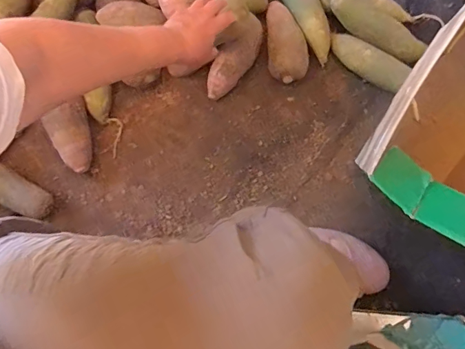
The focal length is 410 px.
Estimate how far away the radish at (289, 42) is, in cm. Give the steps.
Opposite edges: (279, 1), (285, 84)
Physical span ≈ 16.0 cm
Span in pixels = sqrt((285 - 279)^2 + (84 - 1)^2) = 83 px
Depth = focal length * physical span / span in pixels = 410 * 16.0 / 83 = 79.0 cm
